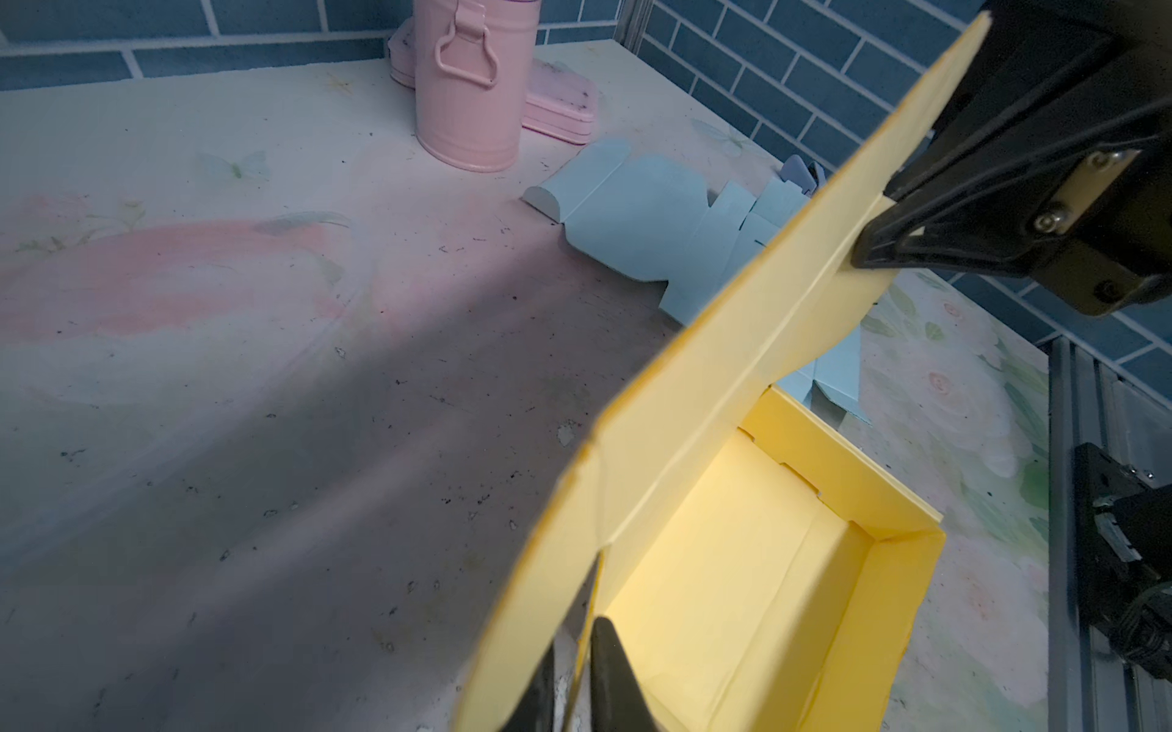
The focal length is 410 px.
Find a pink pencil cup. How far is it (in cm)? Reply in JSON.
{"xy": [473, 36], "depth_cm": 28.6}
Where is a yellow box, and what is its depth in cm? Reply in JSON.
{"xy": [763, 550], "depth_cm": 23.0}
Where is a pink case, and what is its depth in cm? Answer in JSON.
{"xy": [559, 93], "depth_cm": 41.7}
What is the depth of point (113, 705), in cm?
14.4
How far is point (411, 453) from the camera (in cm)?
21.9
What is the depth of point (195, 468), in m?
0.188
